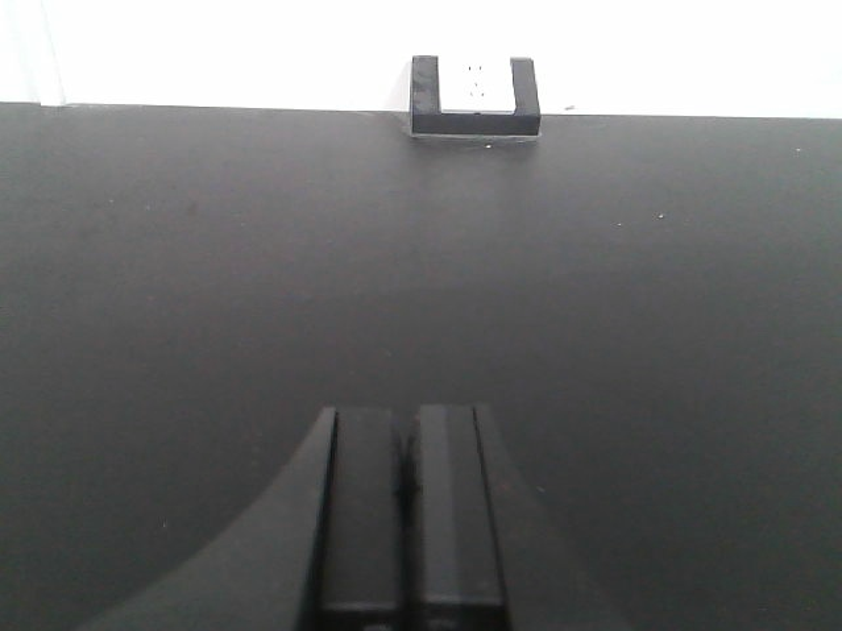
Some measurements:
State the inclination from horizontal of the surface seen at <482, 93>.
About 30 degrees.
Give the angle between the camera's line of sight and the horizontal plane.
About 34 degrees.
